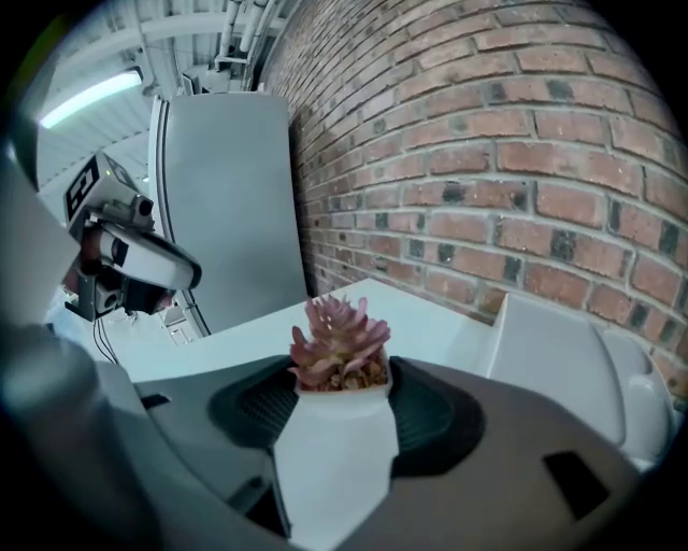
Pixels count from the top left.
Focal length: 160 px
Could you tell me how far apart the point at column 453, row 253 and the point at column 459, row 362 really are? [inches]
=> 7.5
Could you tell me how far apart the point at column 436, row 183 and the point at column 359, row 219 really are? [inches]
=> 9.4
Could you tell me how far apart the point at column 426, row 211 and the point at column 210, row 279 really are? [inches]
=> 29.2
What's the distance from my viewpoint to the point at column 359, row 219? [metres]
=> 0.454
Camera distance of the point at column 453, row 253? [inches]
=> 10.7
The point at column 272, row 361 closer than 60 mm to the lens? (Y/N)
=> N.
